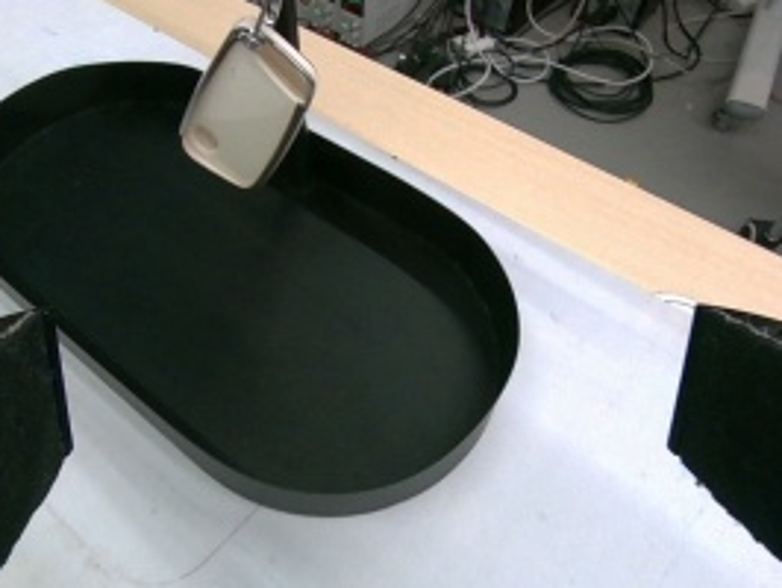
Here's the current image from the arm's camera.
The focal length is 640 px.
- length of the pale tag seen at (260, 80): 5 cm
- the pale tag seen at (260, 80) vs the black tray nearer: the pale tag
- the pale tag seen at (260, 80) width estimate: 4 cm
